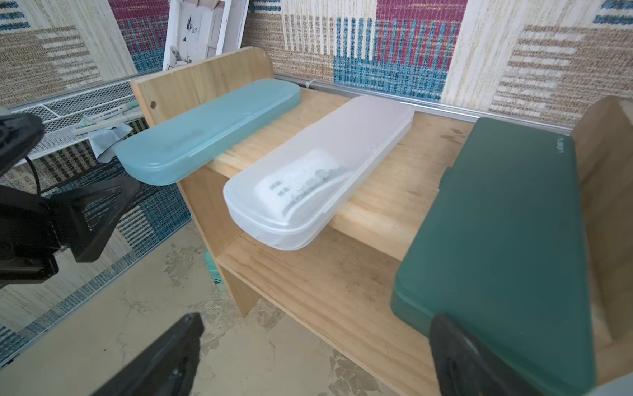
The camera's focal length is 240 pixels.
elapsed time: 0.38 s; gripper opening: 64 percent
- What's the spatial distance between the point at <276, 70> and the dark green case located at <497, 240>?
- 57 centimetres
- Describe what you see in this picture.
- Three closed cases, one light blue, one translucent white and one dark green, rest on a small wooden shelf in front of a patterned fabric backdrop, with black gripper parts in view.
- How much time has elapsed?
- 0.38 s
- whether the dark green case located at <497, 240> is farther from the viewer than the point at <37, 10>
Yes or no?
- no
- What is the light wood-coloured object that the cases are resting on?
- A small wooden shelf
- How far into the scene is the point at <446, 229>, counting from the camera?
- 13 centimetres
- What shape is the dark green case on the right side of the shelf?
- Rectangular with rounded corners
